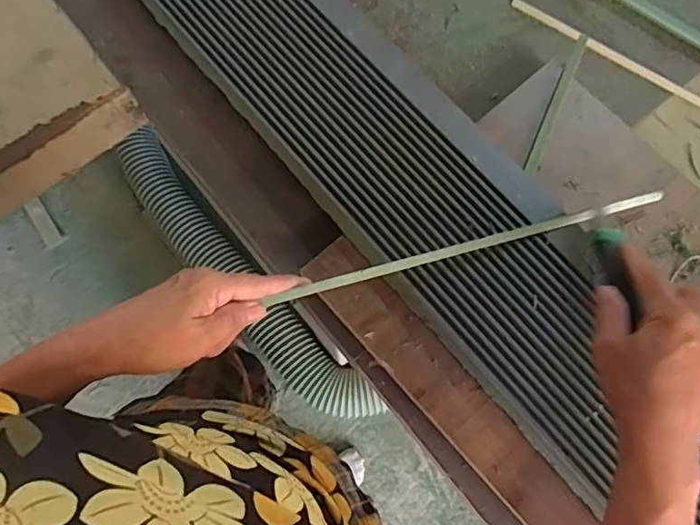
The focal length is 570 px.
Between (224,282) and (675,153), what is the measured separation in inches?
16.76

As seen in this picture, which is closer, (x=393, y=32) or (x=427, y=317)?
(x=427, y=317)

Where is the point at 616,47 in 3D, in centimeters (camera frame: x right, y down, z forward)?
(25.9, -20.9, 55.0)

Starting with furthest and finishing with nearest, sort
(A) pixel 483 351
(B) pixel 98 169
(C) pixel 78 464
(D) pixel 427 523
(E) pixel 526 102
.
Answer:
(B) pixel 98 169 > (D) pixel 427 523 > (E) pixel 526 102 > (A) pixel 483 351 > (C) pixel 78 464

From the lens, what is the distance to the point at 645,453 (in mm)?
332

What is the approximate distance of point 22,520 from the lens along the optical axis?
0.225 m

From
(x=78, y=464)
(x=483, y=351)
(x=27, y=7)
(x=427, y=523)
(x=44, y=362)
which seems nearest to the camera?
(x=78, y=464)

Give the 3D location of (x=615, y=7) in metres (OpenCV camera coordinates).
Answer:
(0.265, -0.254, 0.565)

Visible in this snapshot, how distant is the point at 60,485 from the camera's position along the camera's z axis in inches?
9.66

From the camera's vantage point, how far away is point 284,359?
127.0 cm

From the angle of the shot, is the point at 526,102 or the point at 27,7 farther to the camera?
the point at 27,7

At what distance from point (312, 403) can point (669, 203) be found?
874 mm

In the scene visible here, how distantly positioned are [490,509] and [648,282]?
0.706 feet

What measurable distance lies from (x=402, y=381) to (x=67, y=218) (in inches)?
46.08

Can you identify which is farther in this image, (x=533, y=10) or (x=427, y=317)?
(x=533, y=10)

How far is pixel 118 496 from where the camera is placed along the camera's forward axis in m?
0.253

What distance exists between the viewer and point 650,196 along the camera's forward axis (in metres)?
0.482

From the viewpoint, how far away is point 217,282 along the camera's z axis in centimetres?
38.1

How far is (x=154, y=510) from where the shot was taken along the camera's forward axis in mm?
253

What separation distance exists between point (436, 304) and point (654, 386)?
0.170 m

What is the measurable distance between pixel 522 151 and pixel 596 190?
73 millimetres

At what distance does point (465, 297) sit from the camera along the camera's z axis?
1.529 feet

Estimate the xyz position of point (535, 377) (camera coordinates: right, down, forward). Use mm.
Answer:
(146, 91, 449)
